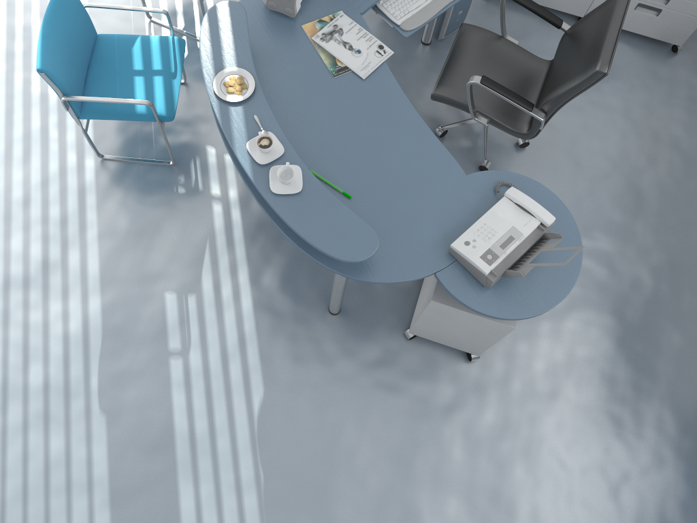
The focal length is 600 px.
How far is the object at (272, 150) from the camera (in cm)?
222.7
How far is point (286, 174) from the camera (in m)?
2.144
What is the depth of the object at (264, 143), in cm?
220.8
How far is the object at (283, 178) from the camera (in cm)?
218.9
